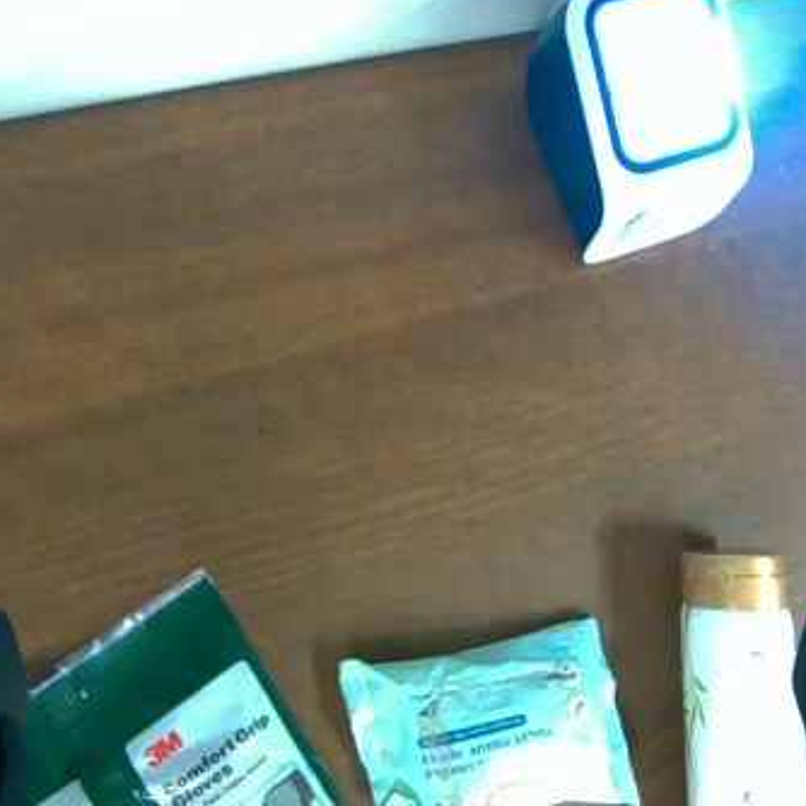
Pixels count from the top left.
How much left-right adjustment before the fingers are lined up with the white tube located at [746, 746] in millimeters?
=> 151 to the right
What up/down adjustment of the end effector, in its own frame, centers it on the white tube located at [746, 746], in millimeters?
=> 237 down
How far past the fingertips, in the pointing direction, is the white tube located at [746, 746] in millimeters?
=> 173
